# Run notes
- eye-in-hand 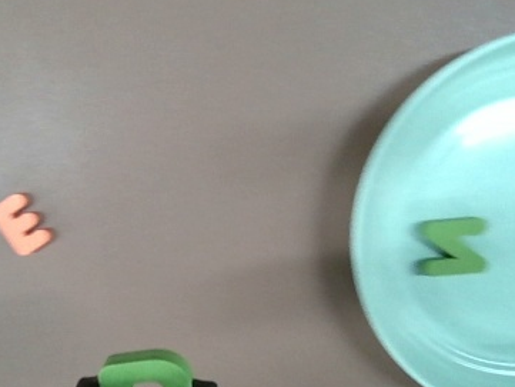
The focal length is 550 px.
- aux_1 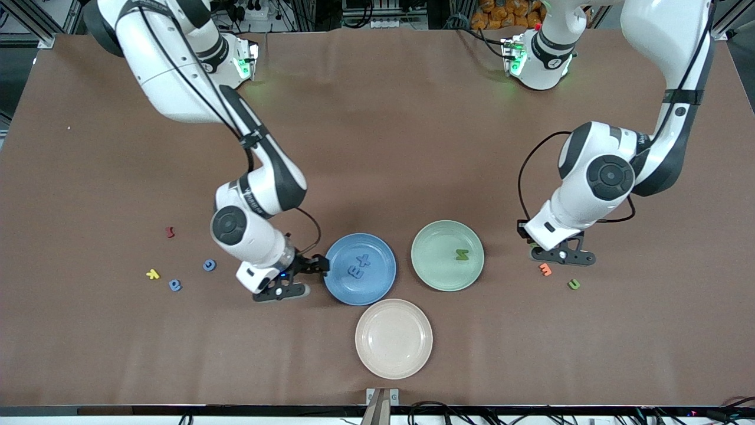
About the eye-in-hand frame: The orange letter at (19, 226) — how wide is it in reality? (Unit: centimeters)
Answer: About 2.4 cm.
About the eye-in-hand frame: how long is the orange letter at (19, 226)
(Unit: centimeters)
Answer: About 3.4 cm.
